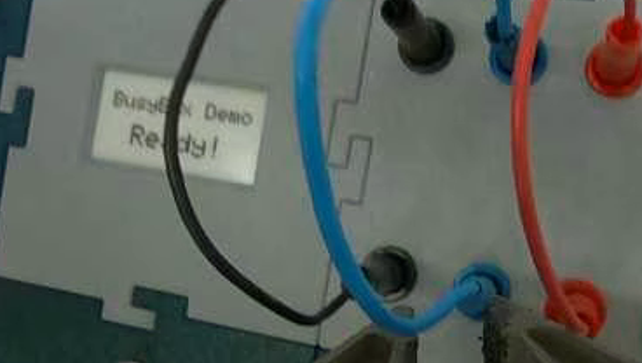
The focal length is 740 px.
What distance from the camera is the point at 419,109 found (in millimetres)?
181

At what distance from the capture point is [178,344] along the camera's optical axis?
0.199m

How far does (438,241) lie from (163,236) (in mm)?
74

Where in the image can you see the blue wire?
(314,112)

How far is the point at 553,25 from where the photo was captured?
17.1 centimetres

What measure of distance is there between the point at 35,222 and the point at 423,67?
4.57 inches

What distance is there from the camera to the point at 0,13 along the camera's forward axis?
0.723ft

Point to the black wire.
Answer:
[173,147]

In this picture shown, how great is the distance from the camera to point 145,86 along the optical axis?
20.6 centimetres

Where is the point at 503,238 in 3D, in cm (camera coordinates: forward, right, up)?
(17.2, 4.3, -1.3)

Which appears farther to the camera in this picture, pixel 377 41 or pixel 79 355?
pixel 79 355

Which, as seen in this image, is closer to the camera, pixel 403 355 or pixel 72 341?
pixel 403 355

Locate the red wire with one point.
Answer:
(524, 128)

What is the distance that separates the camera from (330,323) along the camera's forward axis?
0.187 metres

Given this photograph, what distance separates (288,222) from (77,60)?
76 mm

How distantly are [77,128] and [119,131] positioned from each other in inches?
0.50

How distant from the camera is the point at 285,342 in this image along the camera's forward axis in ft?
0.623

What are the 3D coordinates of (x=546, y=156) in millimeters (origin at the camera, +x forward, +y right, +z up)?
(169, 53, 6)

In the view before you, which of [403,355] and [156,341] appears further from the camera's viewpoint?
[156,341]

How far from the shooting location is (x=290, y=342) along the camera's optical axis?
0.190 meters
